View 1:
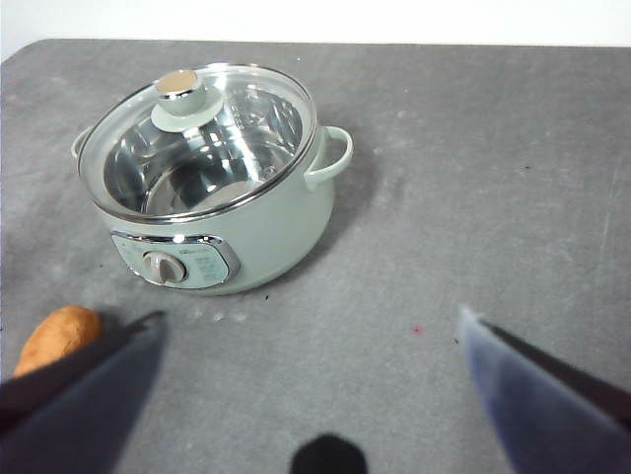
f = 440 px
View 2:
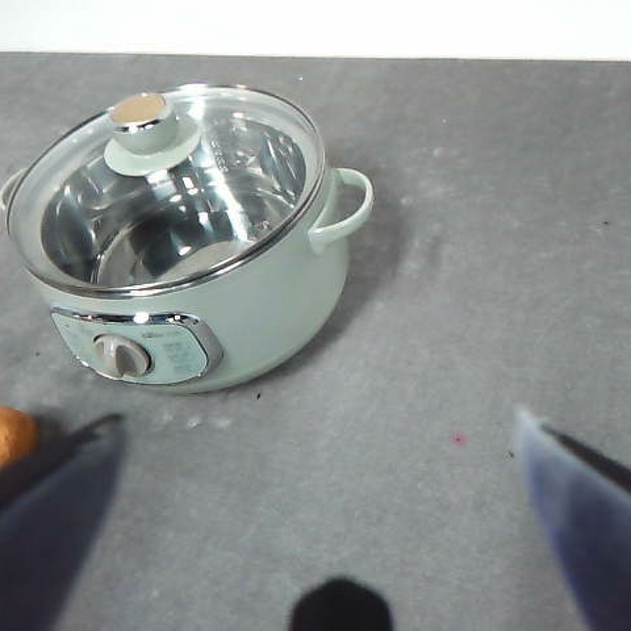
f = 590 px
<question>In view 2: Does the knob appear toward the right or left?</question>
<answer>left</answer>
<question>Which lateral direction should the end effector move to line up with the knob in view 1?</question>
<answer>left</answer>
